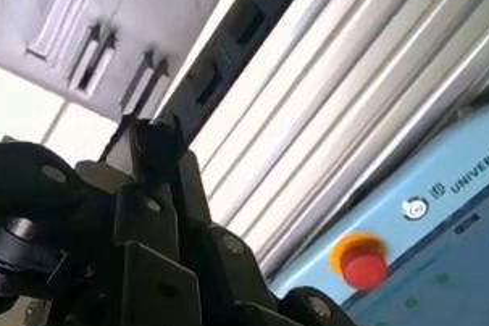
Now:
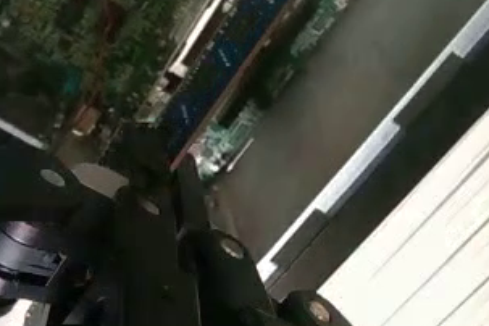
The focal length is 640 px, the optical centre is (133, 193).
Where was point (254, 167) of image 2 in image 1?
out of view
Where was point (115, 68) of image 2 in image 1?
out of view
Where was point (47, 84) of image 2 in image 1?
out of view
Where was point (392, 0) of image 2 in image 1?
out of view
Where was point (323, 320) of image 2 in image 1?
on the gripper
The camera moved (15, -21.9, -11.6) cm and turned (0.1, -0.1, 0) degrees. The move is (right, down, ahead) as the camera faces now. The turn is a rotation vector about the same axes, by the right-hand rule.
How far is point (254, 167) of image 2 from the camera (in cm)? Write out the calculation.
Same point in image 1: out of view, so can't triangulate
Depth ≈ 38.6 cm
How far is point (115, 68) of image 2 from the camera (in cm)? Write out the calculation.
Same point in image 1: out of view, so can't triangulate
Depth ≈ 38.7 cm
